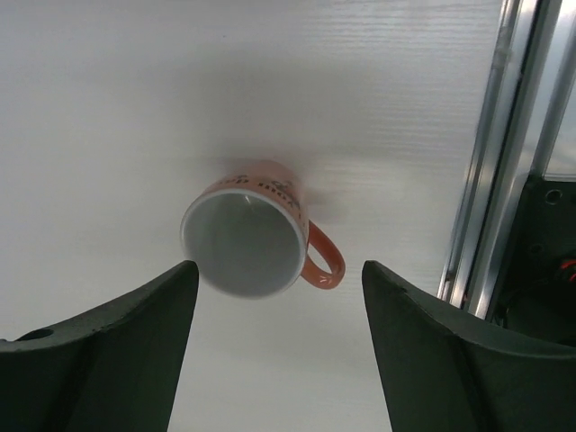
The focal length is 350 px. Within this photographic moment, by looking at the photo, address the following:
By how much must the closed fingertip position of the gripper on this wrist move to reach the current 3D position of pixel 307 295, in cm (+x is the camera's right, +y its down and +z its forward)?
(2.0, 4.5, 15.3)

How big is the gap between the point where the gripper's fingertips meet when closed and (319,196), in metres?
0.123

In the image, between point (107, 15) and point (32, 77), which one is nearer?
point (107, 15)

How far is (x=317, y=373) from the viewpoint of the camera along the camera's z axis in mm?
338

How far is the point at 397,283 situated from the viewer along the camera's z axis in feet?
0.371

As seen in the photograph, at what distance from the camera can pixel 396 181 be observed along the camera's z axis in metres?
0.249

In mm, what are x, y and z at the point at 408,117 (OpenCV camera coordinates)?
(79, -67, 231)

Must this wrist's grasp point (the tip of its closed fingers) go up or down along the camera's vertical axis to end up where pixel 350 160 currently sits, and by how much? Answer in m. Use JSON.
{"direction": "up", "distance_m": 0.061}

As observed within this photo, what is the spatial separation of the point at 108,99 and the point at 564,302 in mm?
344

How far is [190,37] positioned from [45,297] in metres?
0.296

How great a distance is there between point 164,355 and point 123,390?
0.026 meters

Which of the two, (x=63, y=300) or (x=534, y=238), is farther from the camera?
(x=63, y=300)

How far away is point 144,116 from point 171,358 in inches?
7.89

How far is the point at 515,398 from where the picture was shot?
0.179 feet

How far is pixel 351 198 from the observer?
0.853 ft

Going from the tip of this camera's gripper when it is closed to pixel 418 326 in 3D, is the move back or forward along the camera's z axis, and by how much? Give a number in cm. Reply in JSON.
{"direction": "back", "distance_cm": 6.1}

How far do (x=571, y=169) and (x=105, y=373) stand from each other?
0.902 feet

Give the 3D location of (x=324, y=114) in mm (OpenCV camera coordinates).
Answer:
(25, -70, 238)

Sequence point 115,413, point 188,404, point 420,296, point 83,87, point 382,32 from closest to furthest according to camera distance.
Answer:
point 115,413, point 420,296, point 382,32, point 83,87, point 188,404

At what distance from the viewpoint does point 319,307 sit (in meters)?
0.305

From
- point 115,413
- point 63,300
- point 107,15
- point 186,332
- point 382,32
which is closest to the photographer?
point 115,413

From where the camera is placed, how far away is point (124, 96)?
0.836ft

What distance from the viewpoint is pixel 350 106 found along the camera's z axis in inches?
9.19

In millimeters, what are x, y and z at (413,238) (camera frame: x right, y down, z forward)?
(95, 14, 265)

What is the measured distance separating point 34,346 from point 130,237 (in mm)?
259

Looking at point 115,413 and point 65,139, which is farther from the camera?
point 65,139

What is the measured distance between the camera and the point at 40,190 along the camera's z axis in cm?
30.1
